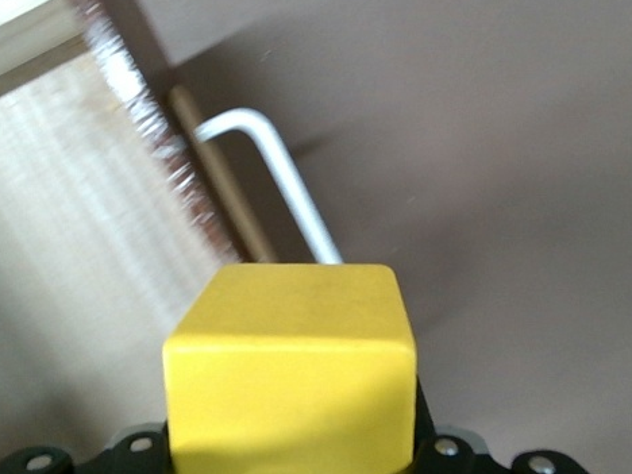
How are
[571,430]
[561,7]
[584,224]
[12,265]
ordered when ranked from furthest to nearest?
[571,430], [584,224], [561,7], [12,265]

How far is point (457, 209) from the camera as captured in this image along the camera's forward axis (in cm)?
39.6

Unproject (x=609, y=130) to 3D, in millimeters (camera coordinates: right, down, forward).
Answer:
(220, -80, 374)

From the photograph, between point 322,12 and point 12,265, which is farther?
point 322,12

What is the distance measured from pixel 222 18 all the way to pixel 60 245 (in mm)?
195

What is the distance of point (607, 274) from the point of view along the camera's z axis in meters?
0.401

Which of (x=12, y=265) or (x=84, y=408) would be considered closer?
(x=12, y=265)

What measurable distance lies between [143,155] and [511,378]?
333mm

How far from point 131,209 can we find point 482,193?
0.250 meters

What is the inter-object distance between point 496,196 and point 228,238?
9.70 inches

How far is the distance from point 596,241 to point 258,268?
34.2 centimetres

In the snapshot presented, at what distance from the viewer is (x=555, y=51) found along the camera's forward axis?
364mm

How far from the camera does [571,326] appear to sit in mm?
413

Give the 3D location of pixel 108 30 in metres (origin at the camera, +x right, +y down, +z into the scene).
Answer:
(-0.079, -0.079, 0.200)

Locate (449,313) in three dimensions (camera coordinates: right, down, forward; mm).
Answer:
(107, 61, 417)

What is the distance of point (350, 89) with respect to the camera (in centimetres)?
38.0

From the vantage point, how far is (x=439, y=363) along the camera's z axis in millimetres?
427

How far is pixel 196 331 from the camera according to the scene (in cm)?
10.9

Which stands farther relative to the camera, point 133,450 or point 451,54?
point 451,54

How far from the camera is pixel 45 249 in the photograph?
295 mm

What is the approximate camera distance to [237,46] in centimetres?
37.7

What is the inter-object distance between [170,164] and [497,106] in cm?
26.3

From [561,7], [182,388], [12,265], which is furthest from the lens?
[561,7]
